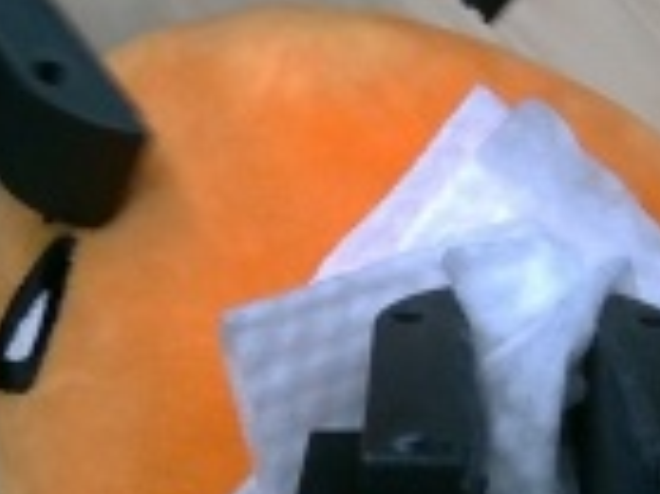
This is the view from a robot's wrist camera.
Question: What depth does the camera see the spot at pixel 652,2 at? Give it in cm. A rough figure will do. Format: JSON
Answer: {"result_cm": 32}

Question: What's the camera depth reading for the spot at pixel 534,149? Give it in cm. A rough figure will do. Format: JSON
Answer: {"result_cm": 12}

Question: What is the depth value of the spot at pixel 439,458? Give it in cm. A rough figure will do. Format: JSON
Answer: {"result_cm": 7}

Question: Which has the larger distance to the camera, the spot at pixel 515,178 or the spot at pixel 434,477? Format: JSON
Answer: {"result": "spot at pixel 515,178"}

Question: Any idea how far the spot at pixel 410,220 is from the spot at pixel 168,377? Give it in cm. A rough figure will do. Format: JSON
Answer: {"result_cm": 3}

Question: how far away is the spot at pixel 439,458 from the spot at pixel 534,149
Give it in cm. A rough figure will do. Format: JSON
Answer: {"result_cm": 6}

